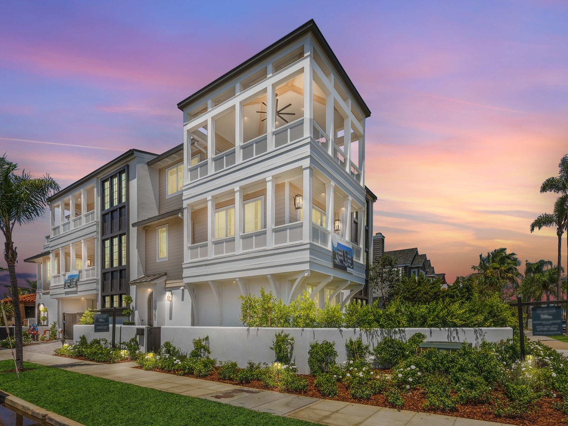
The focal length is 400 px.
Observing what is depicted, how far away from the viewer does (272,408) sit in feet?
31.2

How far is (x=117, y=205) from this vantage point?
1072 inches

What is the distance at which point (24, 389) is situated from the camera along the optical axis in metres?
12.0

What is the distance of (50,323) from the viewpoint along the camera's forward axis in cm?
3555

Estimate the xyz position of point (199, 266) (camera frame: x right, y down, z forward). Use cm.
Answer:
(-410, 258, 1953)

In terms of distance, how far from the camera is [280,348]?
13.0 m

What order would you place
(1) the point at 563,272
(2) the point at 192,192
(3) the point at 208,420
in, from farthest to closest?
(1) the point at 563,272, (2) the point at 192,192, (3) the point at 208,420

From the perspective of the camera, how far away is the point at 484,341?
11.1 meters

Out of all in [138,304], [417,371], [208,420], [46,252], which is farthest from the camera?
[46,252]

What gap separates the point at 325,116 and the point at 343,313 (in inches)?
434

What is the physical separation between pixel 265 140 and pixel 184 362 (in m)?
9.55

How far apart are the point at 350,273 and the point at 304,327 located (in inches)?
273

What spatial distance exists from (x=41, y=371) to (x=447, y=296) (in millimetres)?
20388

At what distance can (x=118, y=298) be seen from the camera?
26496mm

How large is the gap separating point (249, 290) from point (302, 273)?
4.01 meters

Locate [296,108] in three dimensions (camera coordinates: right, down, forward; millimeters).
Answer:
(617, -5143, 19906)

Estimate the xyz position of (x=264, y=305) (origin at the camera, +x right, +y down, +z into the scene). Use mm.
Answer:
(-724, 3352, 14680)

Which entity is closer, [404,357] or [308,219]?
[404,357]

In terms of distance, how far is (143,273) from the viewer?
25.2 meters

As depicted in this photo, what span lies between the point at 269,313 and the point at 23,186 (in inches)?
448

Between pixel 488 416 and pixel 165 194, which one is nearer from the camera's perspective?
pixel 488 416

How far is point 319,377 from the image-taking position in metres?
11.1

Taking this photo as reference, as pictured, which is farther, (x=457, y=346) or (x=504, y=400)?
(x=457, y=346)
